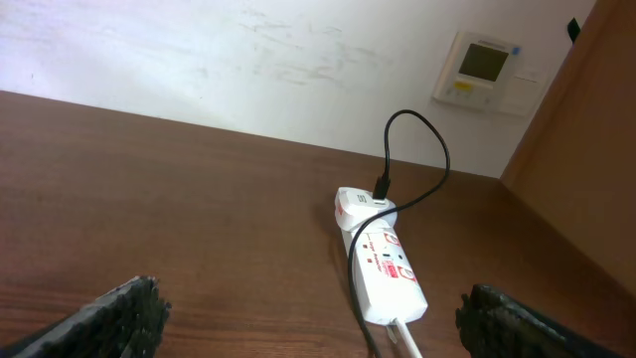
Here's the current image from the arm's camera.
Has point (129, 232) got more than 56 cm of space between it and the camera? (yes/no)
No

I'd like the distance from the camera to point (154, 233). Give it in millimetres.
336 mm

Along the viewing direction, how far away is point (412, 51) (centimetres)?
57.4 cm

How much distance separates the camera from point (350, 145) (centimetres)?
65.4 cm

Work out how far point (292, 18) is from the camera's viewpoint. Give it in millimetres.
526 mm

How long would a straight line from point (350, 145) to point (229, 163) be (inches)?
10.2 in

